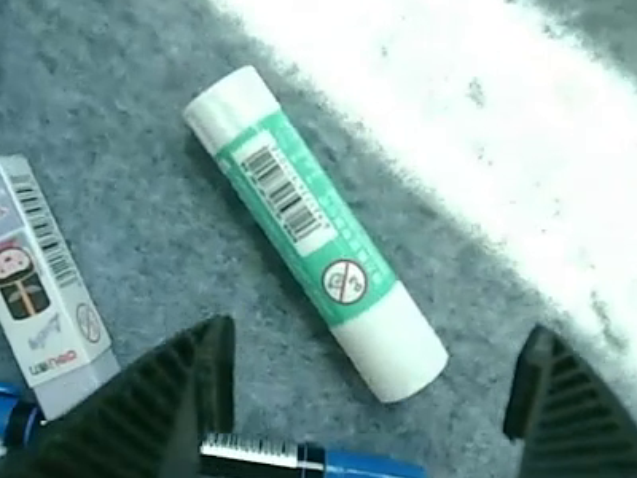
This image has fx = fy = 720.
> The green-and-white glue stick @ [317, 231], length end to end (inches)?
3.2 inches
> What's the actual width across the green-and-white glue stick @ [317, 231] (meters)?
0.019 meters
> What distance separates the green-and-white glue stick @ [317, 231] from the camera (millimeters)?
157 millimeters
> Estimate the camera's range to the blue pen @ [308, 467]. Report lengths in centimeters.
17.0 centimeters
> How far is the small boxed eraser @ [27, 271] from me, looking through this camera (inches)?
6.3 inches
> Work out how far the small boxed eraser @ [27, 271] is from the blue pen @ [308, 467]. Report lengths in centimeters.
7.9 centimeters
